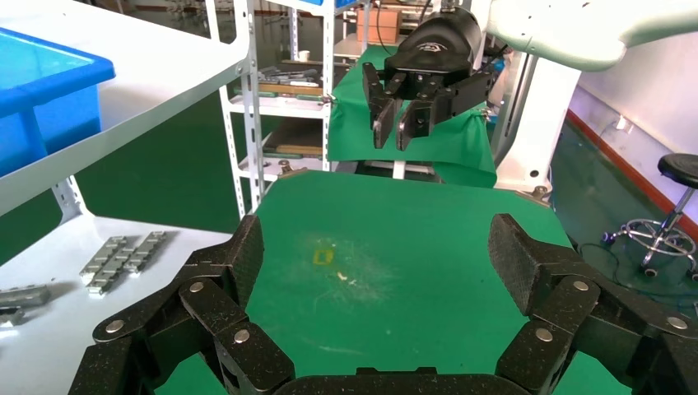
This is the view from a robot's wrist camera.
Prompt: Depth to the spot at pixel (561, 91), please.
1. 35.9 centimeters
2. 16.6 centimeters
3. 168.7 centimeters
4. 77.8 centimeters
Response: 3. 168.7 centimeters

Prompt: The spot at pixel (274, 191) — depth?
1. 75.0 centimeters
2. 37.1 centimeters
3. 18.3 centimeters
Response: 1. 75.0 centimeters

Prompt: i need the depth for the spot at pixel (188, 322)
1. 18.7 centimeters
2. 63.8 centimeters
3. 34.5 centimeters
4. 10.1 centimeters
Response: 4. 10.1 centimeters

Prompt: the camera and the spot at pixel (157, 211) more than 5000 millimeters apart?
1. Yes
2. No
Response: 2. No

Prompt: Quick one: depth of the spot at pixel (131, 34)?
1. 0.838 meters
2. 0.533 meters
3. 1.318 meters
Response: 2. 0.533 meters

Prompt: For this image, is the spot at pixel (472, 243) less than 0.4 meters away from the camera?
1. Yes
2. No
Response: 2. No

